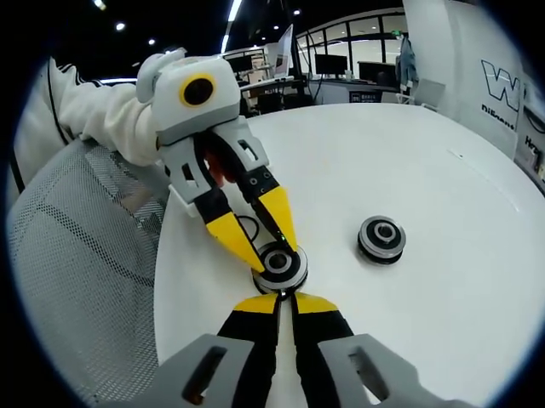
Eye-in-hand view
What's the camera's distance to the point at (x=299, y=198) (millimetres)?
Somewhere near 201 mm.
what depth is the point at (x=312, y=93) at
[millimetres]
It's 2144 mm away.
Need to know the nearer one: the point at (x=179, y=70) or the point at (x=344, y=64).
The nearer one is the point at (x=179, y=70).
Need to know if the point at (x=299, y=201) is further from the camera than the point at (x=175, y=127).
yes
How far into the scene is the point at (x=179, y=204), counting from the camera (millimetres)?
It's about 228 mm away.
